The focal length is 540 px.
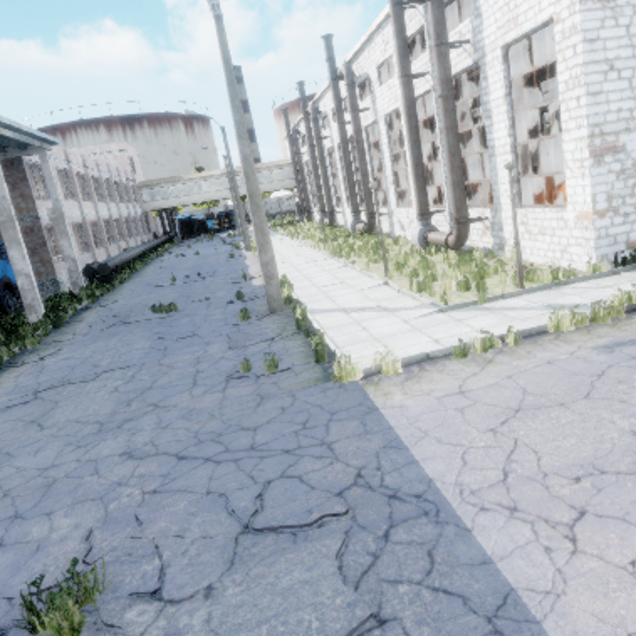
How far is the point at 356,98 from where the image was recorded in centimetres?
3149

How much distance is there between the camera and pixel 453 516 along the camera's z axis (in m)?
5.42

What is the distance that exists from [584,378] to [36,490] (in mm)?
8180

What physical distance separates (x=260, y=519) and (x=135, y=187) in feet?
210

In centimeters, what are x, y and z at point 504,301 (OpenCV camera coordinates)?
(475, -43, 1322)

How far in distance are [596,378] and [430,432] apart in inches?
112

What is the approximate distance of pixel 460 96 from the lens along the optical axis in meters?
21.9

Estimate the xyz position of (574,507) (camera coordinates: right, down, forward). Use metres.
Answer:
(2.55, 1.87, 5.15)

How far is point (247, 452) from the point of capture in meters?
7.80

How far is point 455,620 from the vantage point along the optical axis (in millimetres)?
4181

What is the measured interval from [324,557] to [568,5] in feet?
47.6

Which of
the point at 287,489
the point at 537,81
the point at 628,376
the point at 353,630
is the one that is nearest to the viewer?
the point at 353,630

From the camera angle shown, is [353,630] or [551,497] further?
[551,497]

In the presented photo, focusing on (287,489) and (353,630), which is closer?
(353,630)

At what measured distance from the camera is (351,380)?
976 cm

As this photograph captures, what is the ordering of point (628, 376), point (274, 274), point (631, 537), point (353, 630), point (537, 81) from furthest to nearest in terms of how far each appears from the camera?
point (537, 81) > point (274, 274) > point (628, 376) > point (631, 537) > point (353, 630)

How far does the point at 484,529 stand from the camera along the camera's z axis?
513cm

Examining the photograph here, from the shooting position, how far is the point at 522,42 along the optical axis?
54.8 feet

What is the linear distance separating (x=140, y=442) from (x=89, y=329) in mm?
12171

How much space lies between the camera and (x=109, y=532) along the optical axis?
6.41 meters

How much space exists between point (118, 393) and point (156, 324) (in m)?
7.01

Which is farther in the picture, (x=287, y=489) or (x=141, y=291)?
(x=141, y=291)

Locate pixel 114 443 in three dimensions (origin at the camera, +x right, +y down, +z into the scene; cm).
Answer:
(-325, 204, 907)
